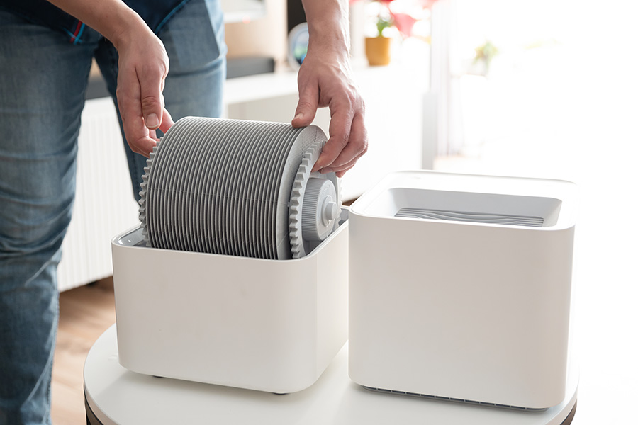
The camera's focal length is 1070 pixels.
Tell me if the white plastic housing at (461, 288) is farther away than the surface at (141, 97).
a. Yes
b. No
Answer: b.
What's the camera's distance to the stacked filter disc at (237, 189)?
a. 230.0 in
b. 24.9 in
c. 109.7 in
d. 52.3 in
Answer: d.
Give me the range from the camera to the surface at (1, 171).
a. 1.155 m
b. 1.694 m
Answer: b.
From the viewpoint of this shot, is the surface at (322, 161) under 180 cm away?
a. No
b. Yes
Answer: b.
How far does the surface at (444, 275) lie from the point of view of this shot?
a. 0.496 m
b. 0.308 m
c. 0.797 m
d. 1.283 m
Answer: d.
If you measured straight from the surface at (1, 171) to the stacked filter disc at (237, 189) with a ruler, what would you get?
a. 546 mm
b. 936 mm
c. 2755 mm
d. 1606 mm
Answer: a.
